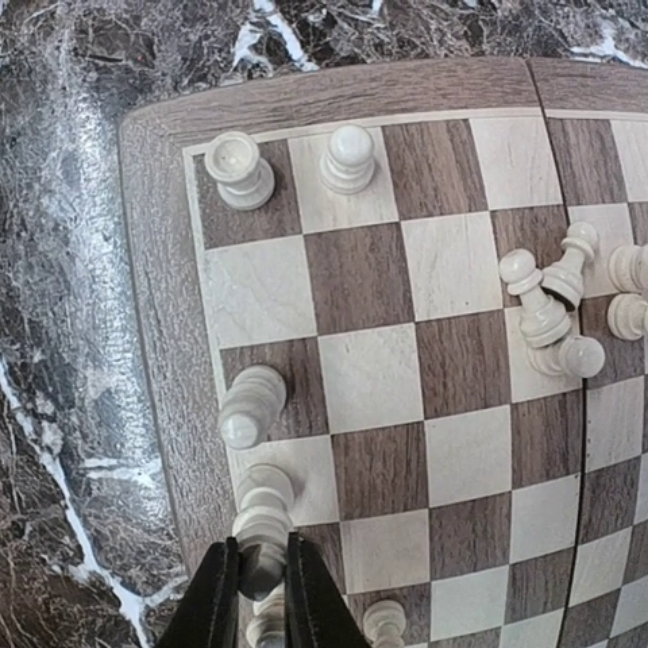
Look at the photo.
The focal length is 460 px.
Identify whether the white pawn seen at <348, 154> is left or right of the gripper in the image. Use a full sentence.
Relative to the end effector, the white pawn seen at <348, 154> falls on the right.
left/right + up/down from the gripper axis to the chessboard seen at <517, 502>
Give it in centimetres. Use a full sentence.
Aligning the claw with the chessboard seen at <517, 502> in the gripper frame takes 8.7 cm right and 2.5 cm down.
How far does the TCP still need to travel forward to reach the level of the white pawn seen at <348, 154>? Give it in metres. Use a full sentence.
Counting only the direction the gripper points, the white pawn seen at <348, 154> is ahead of the jaw tips by 0.052 m.
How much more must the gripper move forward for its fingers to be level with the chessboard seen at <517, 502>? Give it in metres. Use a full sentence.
For the fingertips to be even with the chessboard seen at <517, 502>, the arm must advance 0.032 m.
